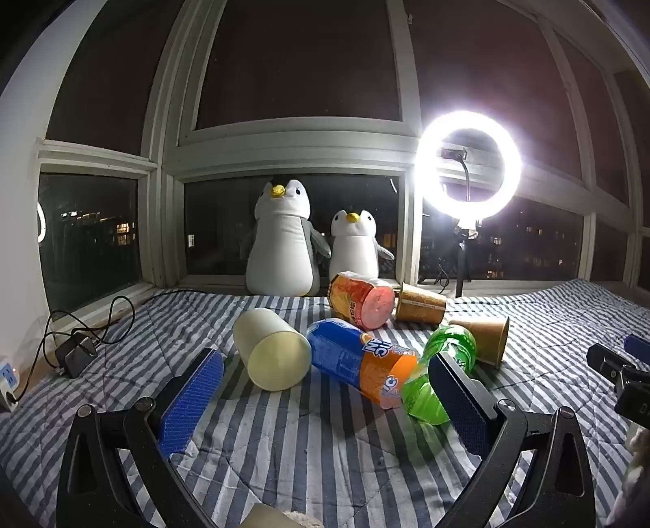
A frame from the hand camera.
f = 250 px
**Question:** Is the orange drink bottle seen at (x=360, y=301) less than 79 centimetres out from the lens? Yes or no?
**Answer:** Yes.

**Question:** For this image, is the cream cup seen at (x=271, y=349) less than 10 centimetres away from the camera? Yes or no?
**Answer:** No.

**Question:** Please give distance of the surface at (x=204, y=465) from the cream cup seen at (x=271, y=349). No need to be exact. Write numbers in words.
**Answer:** Fourteen centimetres.

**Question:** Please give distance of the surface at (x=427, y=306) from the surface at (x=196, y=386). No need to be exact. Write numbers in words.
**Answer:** Forty centimetres.

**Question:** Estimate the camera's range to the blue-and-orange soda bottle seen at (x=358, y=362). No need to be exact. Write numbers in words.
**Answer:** Twenty-four centimetres.

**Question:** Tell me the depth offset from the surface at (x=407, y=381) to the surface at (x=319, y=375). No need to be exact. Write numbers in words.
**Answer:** Eight centimetres.

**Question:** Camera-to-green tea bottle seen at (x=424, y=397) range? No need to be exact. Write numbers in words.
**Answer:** Twenty centimetres.

